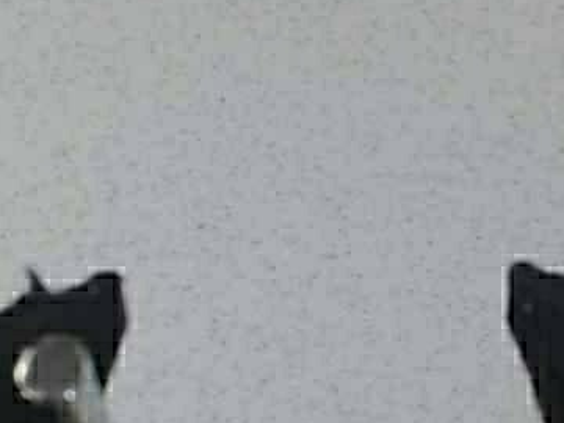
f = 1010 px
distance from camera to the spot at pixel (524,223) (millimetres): 424
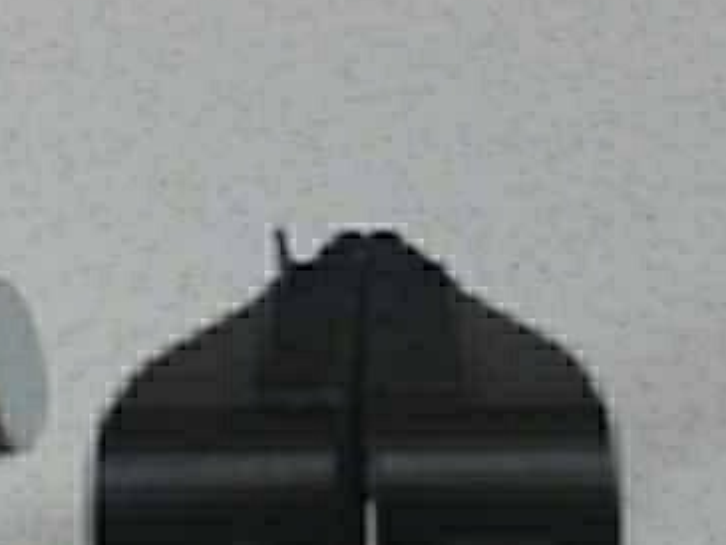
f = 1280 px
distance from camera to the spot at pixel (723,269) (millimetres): 448
